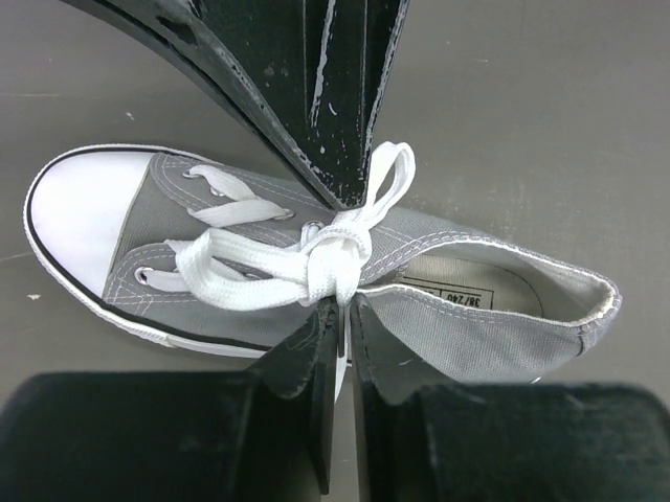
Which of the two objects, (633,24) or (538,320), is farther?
(633,24)

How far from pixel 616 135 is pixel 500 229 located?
9.1cm

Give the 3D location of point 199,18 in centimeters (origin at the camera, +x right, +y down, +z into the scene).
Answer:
(-3.0, -4.9, 8.5)

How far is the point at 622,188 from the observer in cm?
22.5

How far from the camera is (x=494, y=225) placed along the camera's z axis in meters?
0.221

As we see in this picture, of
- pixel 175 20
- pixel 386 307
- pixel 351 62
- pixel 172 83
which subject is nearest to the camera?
pixel 175 20

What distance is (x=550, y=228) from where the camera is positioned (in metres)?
0.220

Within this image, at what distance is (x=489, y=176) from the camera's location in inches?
8.95

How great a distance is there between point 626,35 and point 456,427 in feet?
1.011

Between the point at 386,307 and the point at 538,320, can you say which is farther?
the point at 386,307

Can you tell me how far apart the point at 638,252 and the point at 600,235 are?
0.021m

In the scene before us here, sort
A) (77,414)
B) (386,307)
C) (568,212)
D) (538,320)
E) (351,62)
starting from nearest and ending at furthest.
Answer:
(77,414) < (351,62) < (538,320) < (386,307) < (568,212)

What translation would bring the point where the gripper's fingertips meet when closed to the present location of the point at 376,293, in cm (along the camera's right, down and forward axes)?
(1.3, -0.3, 1.3)

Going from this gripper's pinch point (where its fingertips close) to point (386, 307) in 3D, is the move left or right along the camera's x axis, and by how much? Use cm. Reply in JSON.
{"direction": "right", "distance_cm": 1.9}

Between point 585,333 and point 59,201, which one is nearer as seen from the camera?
point 585,333

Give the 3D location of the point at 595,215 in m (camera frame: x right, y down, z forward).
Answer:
(0.139, -0.020, 0.221)

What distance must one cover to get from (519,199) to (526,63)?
0.287 ft

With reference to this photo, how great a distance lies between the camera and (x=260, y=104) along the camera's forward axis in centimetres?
10.6

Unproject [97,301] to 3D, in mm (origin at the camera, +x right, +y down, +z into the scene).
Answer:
(-110, 23, 183)

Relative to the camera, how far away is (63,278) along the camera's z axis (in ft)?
0.604

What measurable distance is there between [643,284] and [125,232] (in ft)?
0.842

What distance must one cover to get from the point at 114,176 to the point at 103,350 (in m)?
0.091

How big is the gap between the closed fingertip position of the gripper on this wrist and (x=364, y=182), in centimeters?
4.4

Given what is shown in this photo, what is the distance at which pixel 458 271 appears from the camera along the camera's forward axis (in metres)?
0.195

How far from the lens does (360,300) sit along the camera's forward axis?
13.7 centimetres

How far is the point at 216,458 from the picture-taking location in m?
0.030

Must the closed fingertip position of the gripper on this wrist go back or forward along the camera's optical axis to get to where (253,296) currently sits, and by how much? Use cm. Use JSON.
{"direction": "back", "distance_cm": 2.0}
